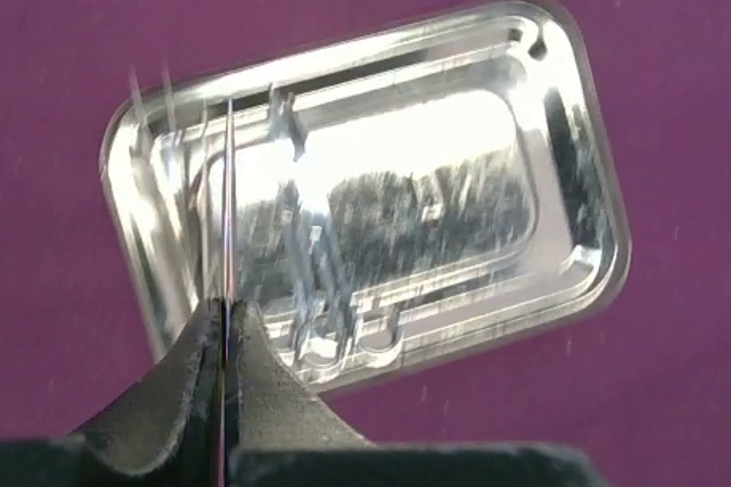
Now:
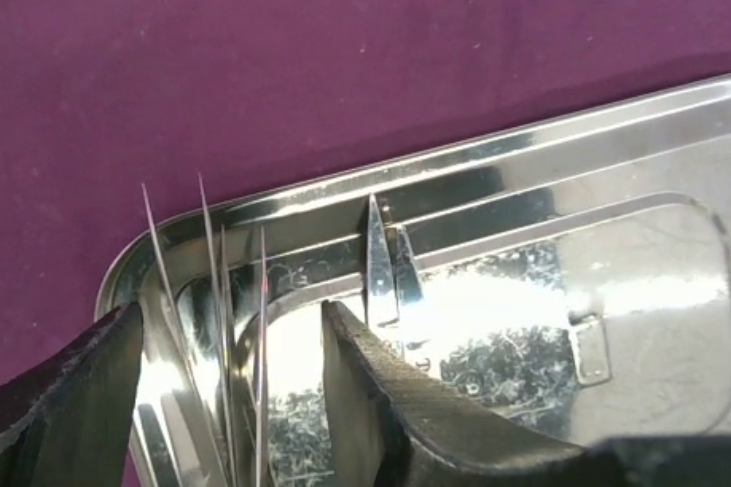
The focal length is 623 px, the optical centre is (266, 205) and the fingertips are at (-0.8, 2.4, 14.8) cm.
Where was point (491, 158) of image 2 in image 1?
[347, 57]
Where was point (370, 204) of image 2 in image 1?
[271, 90]
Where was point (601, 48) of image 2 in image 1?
out of view
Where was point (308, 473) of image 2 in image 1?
[242, 267]
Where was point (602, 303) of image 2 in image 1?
[432, 156]
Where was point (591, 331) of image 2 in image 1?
[427, 178]
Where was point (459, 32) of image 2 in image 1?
out of view
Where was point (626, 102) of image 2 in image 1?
[430, 22]
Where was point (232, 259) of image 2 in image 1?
[187, 126]
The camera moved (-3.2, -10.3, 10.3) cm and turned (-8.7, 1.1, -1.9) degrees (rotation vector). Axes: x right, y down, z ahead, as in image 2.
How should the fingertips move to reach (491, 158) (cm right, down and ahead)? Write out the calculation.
Same point in image 1: (347, 57)
Lens distortion: small
Without the rotation = (347, 57) rotated by (8.7, -1.1, 1.9) degrees = (345, -44)
Disparity in y = -44 - 158 = -202 px
Pixels from centre = -44 - 205 = -249 px
Depth = (focal length * move down - pixels from centre * move ahead) / disparity = (623 * (-10.3) - (-249) * 10.3) / (-202) = (-6416.9 - (-2564.7)) / (-202) = -3852.2 / (-202) = 19.1 cm
Right of the camera = (x - centre x) * depth / focal length = (491 - 266) * 19.1 / 623 = 6.9 cm
Down from the camera = (y - centre y) * depth / focal length = (158 - 205) * 19.1 / 623 = -1.4 cm
From the fingertips = (right, down, depth) - fingertips = (6.9, -1.4, 19.1) - (-0.8, 2.4, 14.8) = (7.7, -3.8, 4.3) cm
Would closing now pinch that exact spot? no
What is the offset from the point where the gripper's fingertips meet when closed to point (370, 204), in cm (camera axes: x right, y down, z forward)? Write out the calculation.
Same point in image 1: (271, 90)
Lens distortion: small
Without the rotation = (271, 90) rotated by (8.7, -1.1, 1.9) degrees = (265, -11)
Disparity in y = -11 - 204 = -215 px
Pixels from centre = -11 - 205 = -216 px
Depth = (focal length * move down - pixels from centre * move ahead) / disparity = (623 * (-10.3) - (-216) * 10.3) / (-215) = (-6416.9 - (-2224.8)) / (-215) = -4192.1 / (-215) = 19.5 cm
Right of the camera = (x - centre x) * depth / focal length = (370 - 266) * 19.5 / 623 = 3.3 cm
Down from the camera = (y - centre y) * depth / focal length = (204 - 205) * 19.5 / 623 = 0.0 cm
From the fingertips = (right, down, depth) - fingertips = (3.3, 0.0, 19.5) - (-0.8, 2.4, 14.8) = (4.1, -2.4, 4.7) cm
Would closing now pinch that exact spot? no
